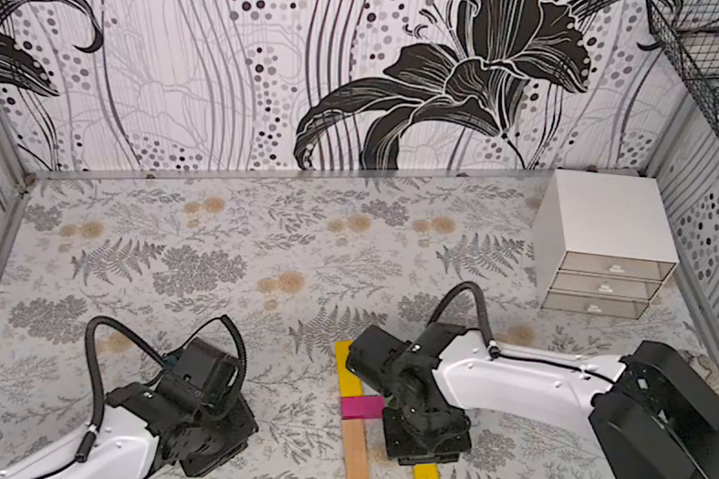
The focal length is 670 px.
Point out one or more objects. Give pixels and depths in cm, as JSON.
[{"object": "white drawer box", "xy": [607, 254], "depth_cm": 92.2}]
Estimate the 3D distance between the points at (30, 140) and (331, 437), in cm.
76.0
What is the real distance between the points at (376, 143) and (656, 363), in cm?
78.4
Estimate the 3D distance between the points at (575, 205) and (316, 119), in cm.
45.9
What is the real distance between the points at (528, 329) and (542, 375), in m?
0.492
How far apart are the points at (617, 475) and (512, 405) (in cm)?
10.8
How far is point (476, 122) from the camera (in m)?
1.194
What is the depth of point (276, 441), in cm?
91.6
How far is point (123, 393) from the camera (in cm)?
63.5
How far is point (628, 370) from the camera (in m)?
0.526
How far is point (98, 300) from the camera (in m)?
1.061
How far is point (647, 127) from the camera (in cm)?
120.4
